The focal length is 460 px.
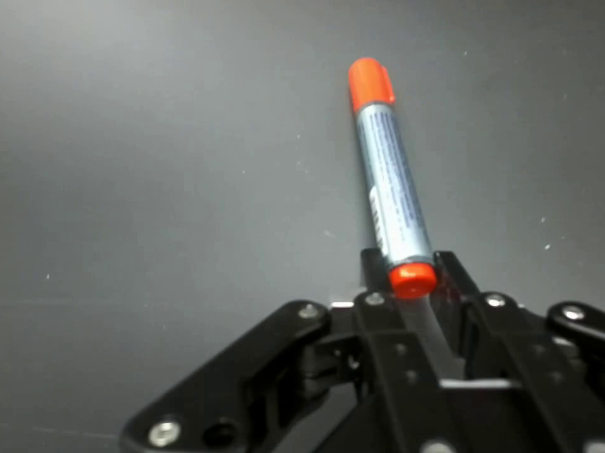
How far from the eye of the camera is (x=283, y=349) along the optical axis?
4.16 inches

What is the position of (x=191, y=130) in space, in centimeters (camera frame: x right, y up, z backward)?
(-5.8, 5.0, -24.5)

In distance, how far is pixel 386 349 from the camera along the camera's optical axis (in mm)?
98

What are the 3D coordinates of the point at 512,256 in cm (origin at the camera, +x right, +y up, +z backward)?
(9.7, -1.4, -21.0)

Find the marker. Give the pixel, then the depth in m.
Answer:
(394,175), 0.184 m

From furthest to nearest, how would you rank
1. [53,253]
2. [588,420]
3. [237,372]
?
[53,253] → [237,372] → [588,420]

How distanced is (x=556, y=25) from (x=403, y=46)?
81mm

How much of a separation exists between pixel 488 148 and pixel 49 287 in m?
0.226

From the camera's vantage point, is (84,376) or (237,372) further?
(84,376)

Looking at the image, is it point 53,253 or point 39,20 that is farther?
point 39,20

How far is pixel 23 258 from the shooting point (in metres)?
0.238

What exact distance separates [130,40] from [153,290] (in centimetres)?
14.1

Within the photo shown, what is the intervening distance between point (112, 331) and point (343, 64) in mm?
177

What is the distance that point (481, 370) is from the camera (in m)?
0.119

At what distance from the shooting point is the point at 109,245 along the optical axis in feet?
0.768

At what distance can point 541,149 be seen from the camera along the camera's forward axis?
22.1 centimetres

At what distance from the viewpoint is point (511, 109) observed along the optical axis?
22.8cm

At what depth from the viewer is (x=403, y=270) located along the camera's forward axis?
0.519 ft
